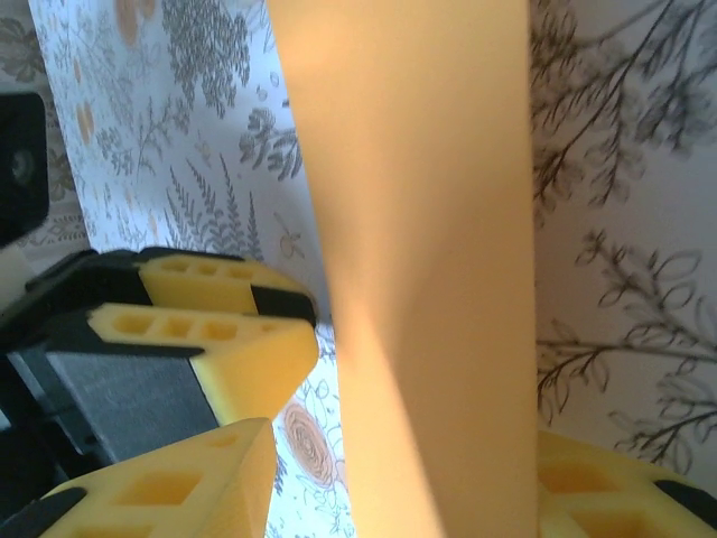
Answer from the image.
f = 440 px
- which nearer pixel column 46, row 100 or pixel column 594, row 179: Pixel column 594, row 179
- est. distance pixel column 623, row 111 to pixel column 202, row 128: 7.0 inches
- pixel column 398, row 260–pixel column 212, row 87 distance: 5.0 inches
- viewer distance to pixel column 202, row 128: 7.8 inches
